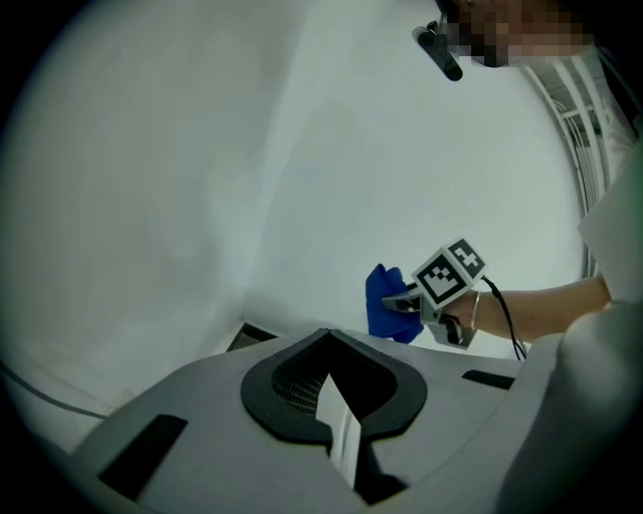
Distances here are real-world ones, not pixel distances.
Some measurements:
how far between the spot at pixel <238, 272> and the spot at pixel <335, 169>
Reply in plain English. The vector from the spot at pixel <238, 272> to the spot at pixel <335, 169> has a length of 48 cm.
Is it the spot at pixel <319, 211> or the spot at pixel <310, 288> that's closer to the camera? Reply in plain English. Between the spot at pixel <319, 211> and the spot at pixel <310, 288>, the one that comes first in depth is the spot at pixel <319, 211>.
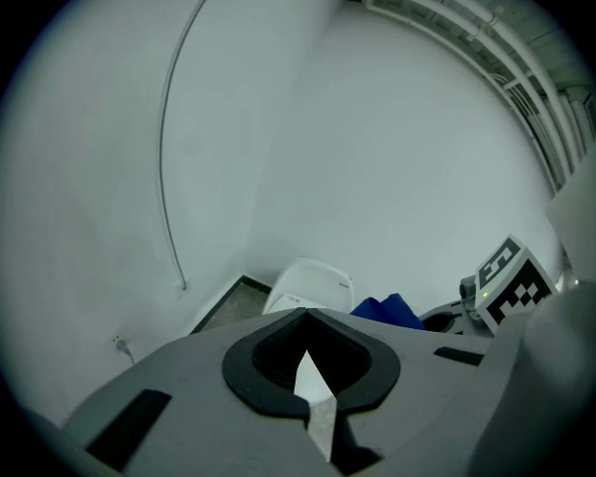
how far between the spot at pixel <345, 122> and the spot at pixel <370, 223>
Reply in plain English. The vector from the spot at pixel <345, 122> to the spot at pixel <370, 223> has a length of 63 cm.
Is it the spot at pixel <424, 312> or the spot at pixel <326, 163> that's closer to the camera? Reply in plain English. Between the spot at pixel <424, 312> and the spot at pixel <326, 163>, the one that comes first in depth is the spot at pixel <326, 163>.
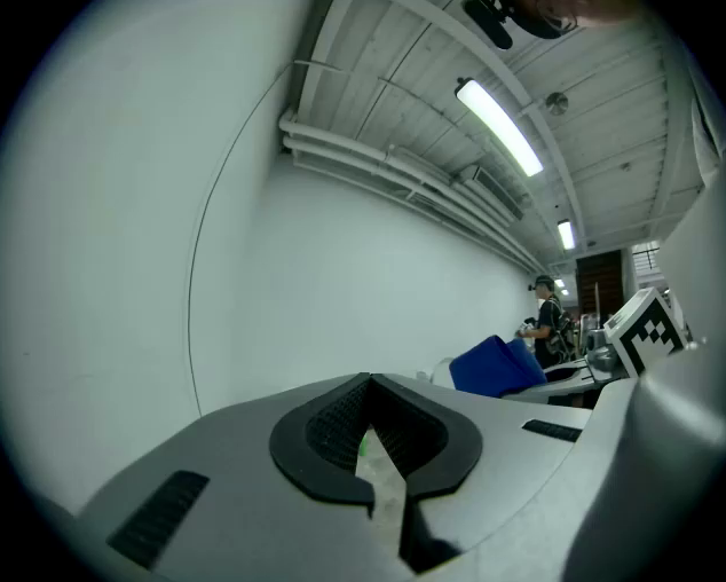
how far between the spot at pixel <393, 443> and the spot at pixel <360, 353>
Reply in plain English. The vector from the spot at pixel <393, 443> to the spot at pixel <360, 353> has a length of 153 cm.
Is it the spot at pixel <506, 327> or the spot at pixel <358, 366> that's closer to the camera? Reply in plain English. Between the spot at pixel <506, 327> and the spot at pixel <358, 366>, the one that comes first in depth is the spot at pixel <358, 366>.
